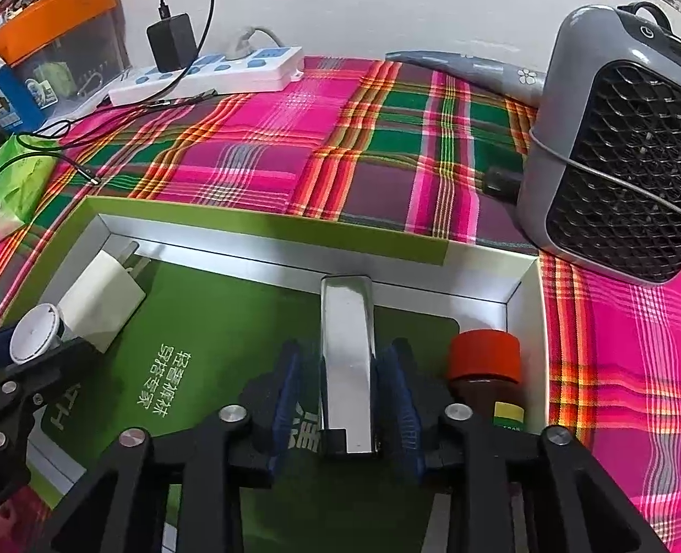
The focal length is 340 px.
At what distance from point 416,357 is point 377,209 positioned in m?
0.087

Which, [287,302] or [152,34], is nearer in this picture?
[287,302]

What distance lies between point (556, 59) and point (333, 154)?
0.468 feet

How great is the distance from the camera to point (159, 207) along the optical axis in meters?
0.148

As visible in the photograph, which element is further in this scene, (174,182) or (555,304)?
(174,182)

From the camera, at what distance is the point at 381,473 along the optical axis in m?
0.107

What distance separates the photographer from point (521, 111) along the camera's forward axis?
25.6 cm

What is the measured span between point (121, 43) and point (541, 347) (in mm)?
740

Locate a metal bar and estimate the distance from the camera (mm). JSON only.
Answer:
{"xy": [346, 361], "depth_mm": 123}

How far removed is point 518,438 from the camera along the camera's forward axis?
71 mm

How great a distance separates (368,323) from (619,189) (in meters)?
0.124

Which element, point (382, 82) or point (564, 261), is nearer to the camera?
point (564, 261)

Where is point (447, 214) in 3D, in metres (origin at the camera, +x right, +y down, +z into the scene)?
(0.059, -0.034, 0.177)

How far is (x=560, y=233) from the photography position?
0.136 meters

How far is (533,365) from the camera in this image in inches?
3.91

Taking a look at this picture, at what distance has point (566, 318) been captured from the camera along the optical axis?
0.452 ft

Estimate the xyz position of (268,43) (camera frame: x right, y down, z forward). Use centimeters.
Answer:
(-10.7, -34.4, 40.8)

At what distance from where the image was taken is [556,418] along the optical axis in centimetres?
11.2
